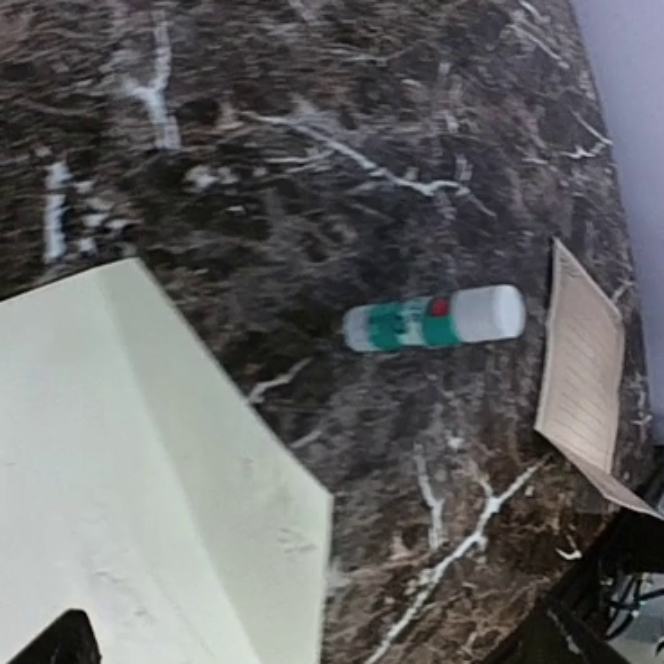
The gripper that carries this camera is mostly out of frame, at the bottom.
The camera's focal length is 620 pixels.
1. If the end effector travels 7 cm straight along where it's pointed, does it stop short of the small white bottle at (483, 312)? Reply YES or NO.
YES.
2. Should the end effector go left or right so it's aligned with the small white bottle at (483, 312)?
Right.
